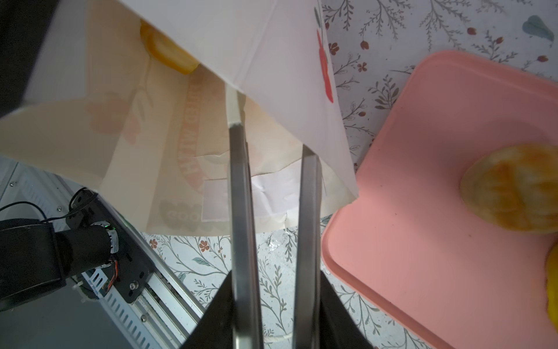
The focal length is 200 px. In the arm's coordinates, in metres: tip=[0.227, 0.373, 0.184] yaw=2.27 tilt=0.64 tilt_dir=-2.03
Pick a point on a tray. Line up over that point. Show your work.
Tray: at (423, 211)
Going straight down, the gripper lands at: (275, 281)
Error right in the image: about 0.124 m
Error up in the image: about 0.019 m
Image right, in the arm's axes = (cos(yaw), sin(yaw)) = (cos(2.27), sin(2.27)) = (-0.644, 0.765)
Image up, in the arm's axes = (-sin(yaw), cos(yaw)) = (-0.765, -0.644)
Move = error right * image right + error up * image up = 0.124 * (-0.644, 0.765) + 0.019 * (-0.765, -0.644) = (-0.094, 0.083) m
New position = tip + move = (0.227, 0.373) + (-0.094, 0.083) = (0.133, 0.456) m
Length of the move = sqrt((-0.094)^2 + 0.083^2) = 0.125 m
Lined up before the move (within 0.02 m)? 0.125 >= 0.02, so no
